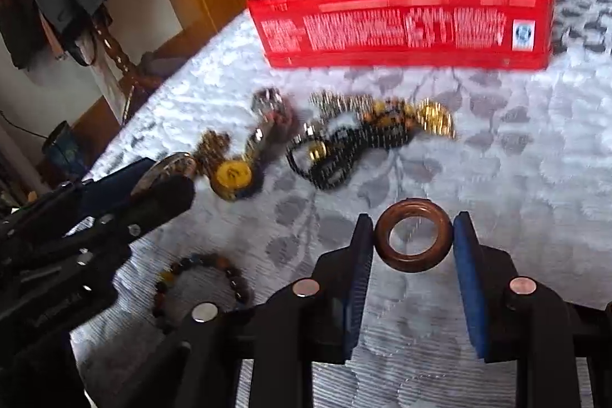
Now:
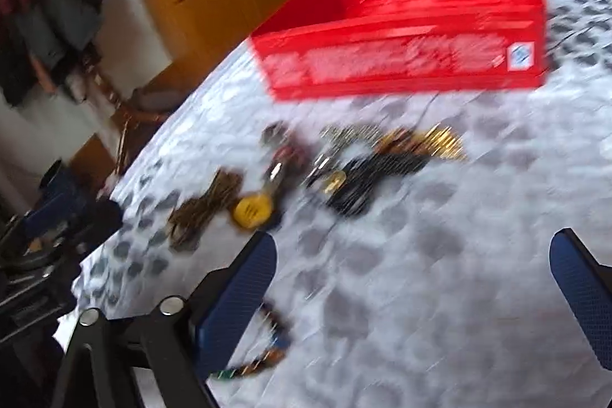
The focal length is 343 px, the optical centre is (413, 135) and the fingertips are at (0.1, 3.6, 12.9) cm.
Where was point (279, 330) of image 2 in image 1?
[240, 301]
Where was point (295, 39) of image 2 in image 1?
[293, 5]
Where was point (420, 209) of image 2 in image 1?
[402, 185]
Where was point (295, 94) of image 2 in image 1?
[290, 61]
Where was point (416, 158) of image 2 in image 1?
[403, 132]
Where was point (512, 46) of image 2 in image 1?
[514, 24]
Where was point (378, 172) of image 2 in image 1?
[362, 144]
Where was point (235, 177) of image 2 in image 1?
[221, 141]
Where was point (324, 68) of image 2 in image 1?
[320, 35]
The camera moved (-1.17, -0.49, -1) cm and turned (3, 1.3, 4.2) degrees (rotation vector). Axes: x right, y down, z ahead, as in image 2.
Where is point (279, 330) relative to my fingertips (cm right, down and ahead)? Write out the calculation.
In image 1: (240, 301)
Lens distortion: too large to triangulate
Depth by eye ~ 14.3 cm
Right of the camera ~ -6.8 cm
Down from the camera ~ 9.9 cm
Offset = (right, down, depth) - fingertips = (-6.8, 9.9, 14.3) - (0.1, 3.6, 12.9) = (-6.9, 6.3, 1.4) cm
Between the fingers? no
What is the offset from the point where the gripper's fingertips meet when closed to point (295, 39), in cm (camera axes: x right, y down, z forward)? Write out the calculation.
In image 1: (293, 5)
Lens distortion: too large to triangulate
Depth by eye ~ 24.9 cm
Right of the camera ~ -9.2 cm
Down from the camera ~ -7.4 cm
Offset = (right, down, depth) - fingertips = (-9.2, -7.4, 24.9) - (0.1, 3.6, 12.9) = (-9.3, -11.0, 12.0) cm
Between the fingers? no
